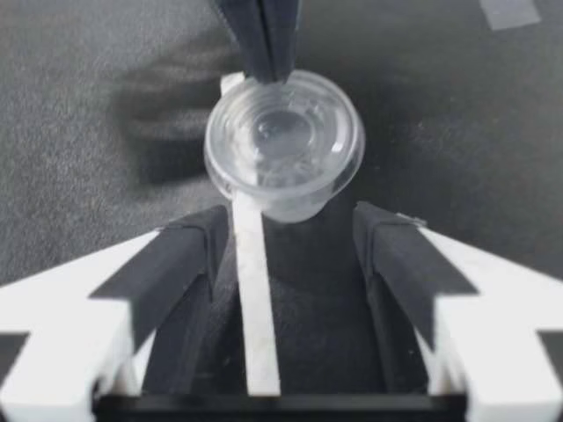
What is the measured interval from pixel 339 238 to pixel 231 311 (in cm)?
4.0

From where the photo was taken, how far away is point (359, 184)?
0.182m

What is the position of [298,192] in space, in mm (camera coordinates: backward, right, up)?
(-145, 5, 7)

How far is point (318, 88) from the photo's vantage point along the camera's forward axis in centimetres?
15.3

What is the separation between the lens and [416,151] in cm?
18.5

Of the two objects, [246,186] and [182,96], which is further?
[182,96]

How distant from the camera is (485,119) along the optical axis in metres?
0.189

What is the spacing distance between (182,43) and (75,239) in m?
0.086

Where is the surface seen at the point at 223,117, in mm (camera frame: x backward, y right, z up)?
(-154, -15, 28)

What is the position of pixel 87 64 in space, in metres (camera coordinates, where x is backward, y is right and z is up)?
(-0.215, -0.073, 0.059)

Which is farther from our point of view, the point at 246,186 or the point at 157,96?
the point at 157,96

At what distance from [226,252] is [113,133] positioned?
64 mm

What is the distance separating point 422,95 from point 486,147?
0.096 feet

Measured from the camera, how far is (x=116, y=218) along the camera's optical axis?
183mm

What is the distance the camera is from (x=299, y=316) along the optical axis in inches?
6.44

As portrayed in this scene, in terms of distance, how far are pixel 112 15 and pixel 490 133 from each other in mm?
152

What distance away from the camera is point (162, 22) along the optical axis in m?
0.221

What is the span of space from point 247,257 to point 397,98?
7.8 cm

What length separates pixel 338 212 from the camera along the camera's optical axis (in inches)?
6.99

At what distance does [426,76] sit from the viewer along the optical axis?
0.652 feet
